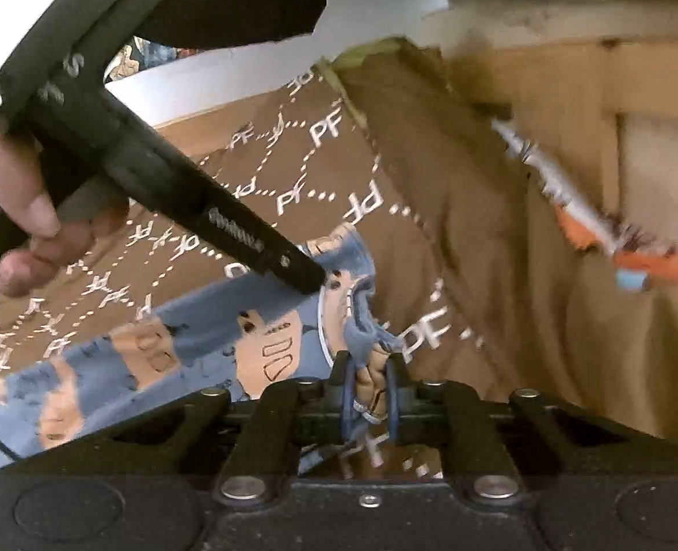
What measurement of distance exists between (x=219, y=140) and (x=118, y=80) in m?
0.20

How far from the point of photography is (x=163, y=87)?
0.55 meters

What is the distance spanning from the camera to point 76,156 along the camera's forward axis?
0.13 metres

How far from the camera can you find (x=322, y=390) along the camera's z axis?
0.334 feet

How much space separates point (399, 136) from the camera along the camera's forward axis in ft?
1.07

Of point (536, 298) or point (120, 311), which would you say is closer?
point (536, 298)

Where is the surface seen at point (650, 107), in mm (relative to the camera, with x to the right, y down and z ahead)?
(213, -115, 223)

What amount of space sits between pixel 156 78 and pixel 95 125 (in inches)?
20.78

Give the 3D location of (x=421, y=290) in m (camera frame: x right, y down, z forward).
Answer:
(0.049, 0.009, 0.255)

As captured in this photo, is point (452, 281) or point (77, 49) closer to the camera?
point (77, 49)

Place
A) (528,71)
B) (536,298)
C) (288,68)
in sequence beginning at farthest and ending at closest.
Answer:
(288,68)
(528,71)
(536,298)

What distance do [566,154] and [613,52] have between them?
0.363 ft

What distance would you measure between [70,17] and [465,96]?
43.5cm

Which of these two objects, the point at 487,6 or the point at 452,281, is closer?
the point at 452,281

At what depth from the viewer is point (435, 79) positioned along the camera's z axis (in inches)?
15.68

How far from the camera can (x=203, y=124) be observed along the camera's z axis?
528mm

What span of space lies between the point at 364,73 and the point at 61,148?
0.34 m

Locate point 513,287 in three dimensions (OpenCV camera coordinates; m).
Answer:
(0.099, 0.007, 0.232)

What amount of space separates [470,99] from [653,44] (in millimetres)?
252

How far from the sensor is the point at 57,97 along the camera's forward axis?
104 mm

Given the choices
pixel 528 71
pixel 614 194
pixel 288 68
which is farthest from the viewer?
pixel 288 68

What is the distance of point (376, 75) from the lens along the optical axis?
390mm

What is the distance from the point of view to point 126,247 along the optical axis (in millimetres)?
457
